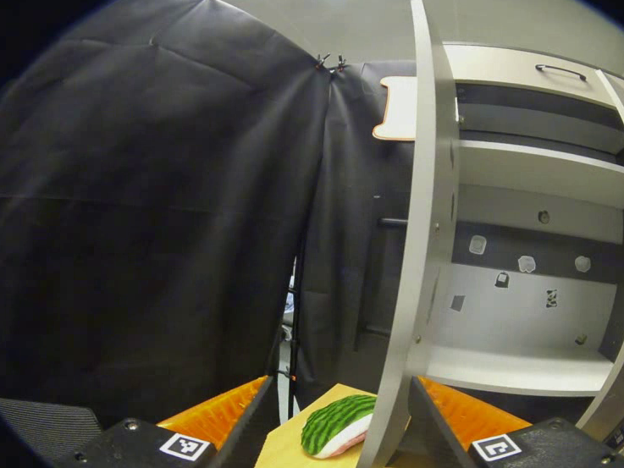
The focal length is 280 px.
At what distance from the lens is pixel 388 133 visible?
72.9 cm

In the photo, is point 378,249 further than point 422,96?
Yes

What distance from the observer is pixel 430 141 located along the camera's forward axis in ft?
0.531

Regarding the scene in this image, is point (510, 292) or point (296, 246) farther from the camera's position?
point (296, 246)

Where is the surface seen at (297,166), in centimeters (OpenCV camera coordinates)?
(-4.2, -21.0, 71.6)

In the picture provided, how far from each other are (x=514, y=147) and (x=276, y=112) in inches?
21.48

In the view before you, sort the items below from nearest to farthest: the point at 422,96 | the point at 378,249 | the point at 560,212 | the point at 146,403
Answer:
the point at 422,96 < the point at 146,403 < the point at 560,212 < the point at 378,249

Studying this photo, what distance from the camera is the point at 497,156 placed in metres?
0.392

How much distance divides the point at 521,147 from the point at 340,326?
727mm

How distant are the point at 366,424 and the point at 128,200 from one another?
0.734 meters

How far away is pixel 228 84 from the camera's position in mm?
503

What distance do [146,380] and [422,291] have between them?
541 millimetres

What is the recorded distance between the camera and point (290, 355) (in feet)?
2.655

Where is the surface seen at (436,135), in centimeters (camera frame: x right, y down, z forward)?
(8.3, -8.0, 16.3)

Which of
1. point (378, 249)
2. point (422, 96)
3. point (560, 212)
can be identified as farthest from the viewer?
point (378, 249)

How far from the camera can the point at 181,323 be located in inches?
18.37

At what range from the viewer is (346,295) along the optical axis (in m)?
0.776

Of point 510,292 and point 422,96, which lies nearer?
point 422,96

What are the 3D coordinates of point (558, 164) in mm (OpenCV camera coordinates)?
(434, -165, 322)

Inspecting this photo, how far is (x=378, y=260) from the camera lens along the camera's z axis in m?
0.743

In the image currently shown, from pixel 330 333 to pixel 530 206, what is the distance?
70.8 centimetres

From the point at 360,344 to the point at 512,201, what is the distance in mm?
644

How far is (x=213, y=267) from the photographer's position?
529 mm
